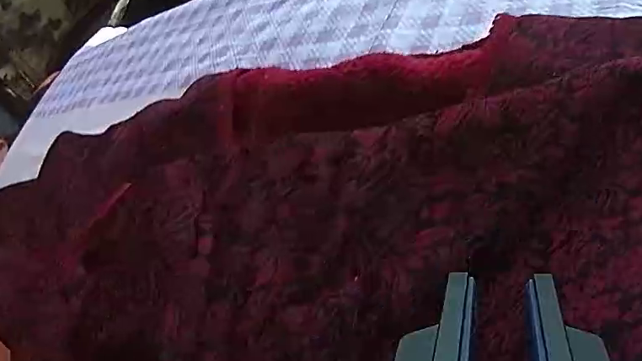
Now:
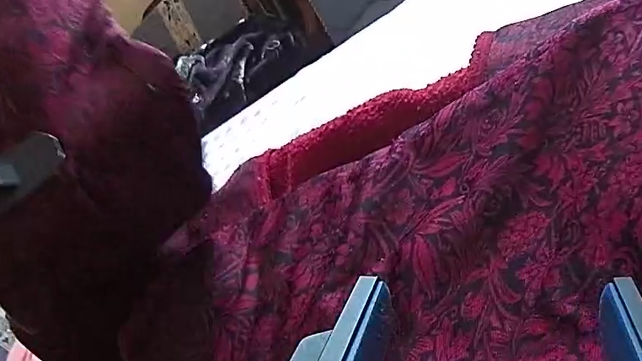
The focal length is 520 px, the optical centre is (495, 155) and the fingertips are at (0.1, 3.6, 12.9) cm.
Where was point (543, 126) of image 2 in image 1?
[559, 177]
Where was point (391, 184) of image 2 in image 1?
[378, 187]
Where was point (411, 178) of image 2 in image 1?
[400, 184]
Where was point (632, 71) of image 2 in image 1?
out of view
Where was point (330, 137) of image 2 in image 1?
[309, 92]
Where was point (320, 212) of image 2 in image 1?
[290, 188]
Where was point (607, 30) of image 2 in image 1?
out of view
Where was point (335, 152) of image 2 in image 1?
[313, 110]
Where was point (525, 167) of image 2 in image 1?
[529, 218]
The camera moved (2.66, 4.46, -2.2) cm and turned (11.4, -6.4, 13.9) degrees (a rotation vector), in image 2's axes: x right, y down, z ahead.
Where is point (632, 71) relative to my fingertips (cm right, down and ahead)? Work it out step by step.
Match in image 1: out of view, so can't triangulate
Depth ≈ 16.4 cm
Right of the camera ≈ 4.5 cm
Down from the camera ≈ -2.8 cm
Offset = (right, down, depth) - fingertips = (4.5, -2.8, 16.4) - (0.1, 3.6, 12.9) = (4.4, -6.4, 3.5) cm
Is that point where the fingertips would close? no
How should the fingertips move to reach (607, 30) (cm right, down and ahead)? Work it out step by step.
Match in image 1: out of view, so can't triangulate
Depth ≈ 18.3 cm
Right of the camera ≈ 4.1 cm
Down from the camera ≈ -4.6 cm
Offset = (right, down, depth) - fingertips = (4.1, -4.6, 18.3) - (0.1, 3.6, 12.9) = (4.0, -8.2, 5.4) cm
Is that point where the fingertips would close? no
